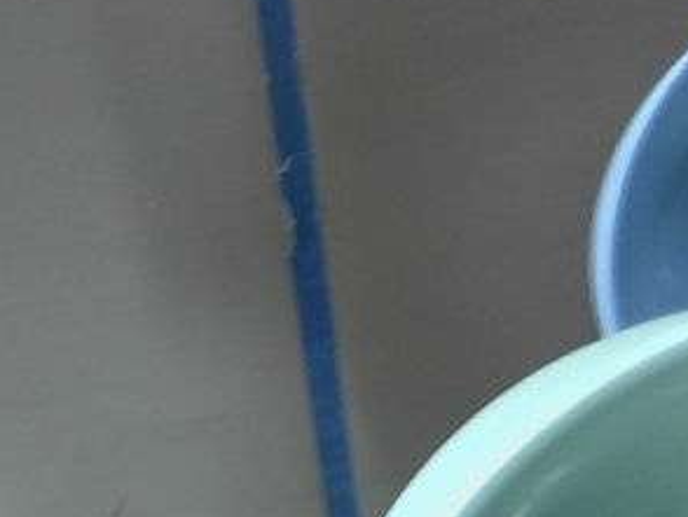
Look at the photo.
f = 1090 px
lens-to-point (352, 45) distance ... 12.4 inches
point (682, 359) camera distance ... 5.5 inches
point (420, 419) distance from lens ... 12.7 inches
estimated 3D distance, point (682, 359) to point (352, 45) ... 7.6 inches
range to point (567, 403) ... 5.5 inches
